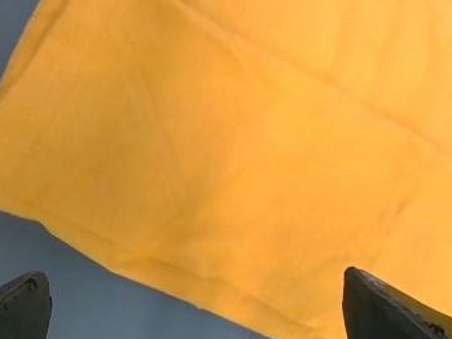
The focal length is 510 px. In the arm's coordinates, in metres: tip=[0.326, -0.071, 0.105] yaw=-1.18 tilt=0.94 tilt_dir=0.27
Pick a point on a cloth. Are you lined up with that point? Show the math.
Cloth: pixel (251, 101)
Spot straight below the gripper: (164, 269)
Error right in the picture ≈ 0.042 m
Error up in the picture ≈ 0.082 m
Picture right, in the arm's axes = (cos(yaw), sin(yaw)) = (cos(-1.18), sin(-1.18)) = (0.381, -0.925)
Picture up, in the arm's axes = (-sin(yaw), cos(yaw)) = (0.925, 0.381)
Move = error right × picture right + error up × picture up = 0.042 × (0.381, -0.925) + 0.082 × (0.925, 0.381) = (0.092, -0.008) m
New position = tip + move = (0.326, -0.071) + (0.092, -0.008) = (0.418, -0.079) m
Distance to move = √(0.092² + (-0.008)²) = 0.092 m
Lined up (within 0.02 m)? 0.092 ≥ 0.02, so no
